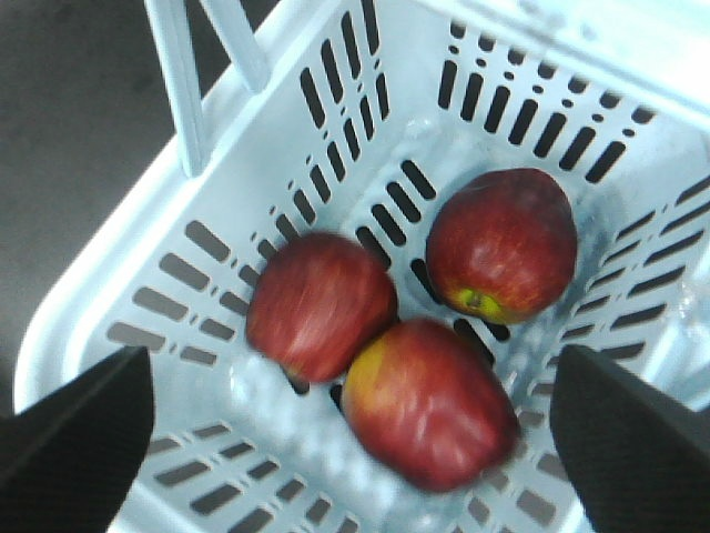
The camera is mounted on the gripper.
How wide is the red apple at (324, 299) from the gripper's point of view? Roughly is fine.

Approximately 7 cm.

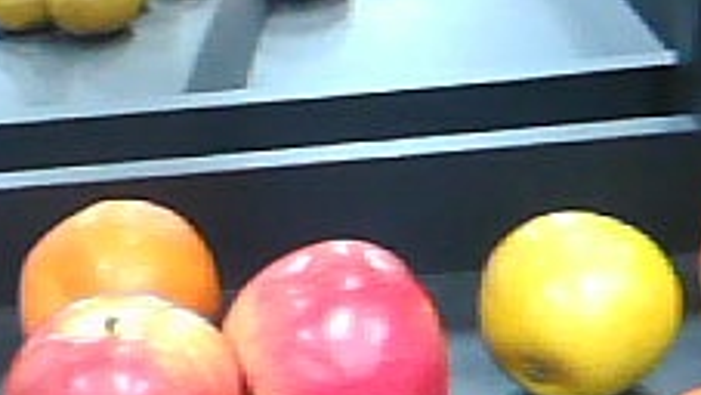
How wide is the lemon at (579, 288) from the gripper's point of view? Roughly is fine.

Approximately 8 cm.

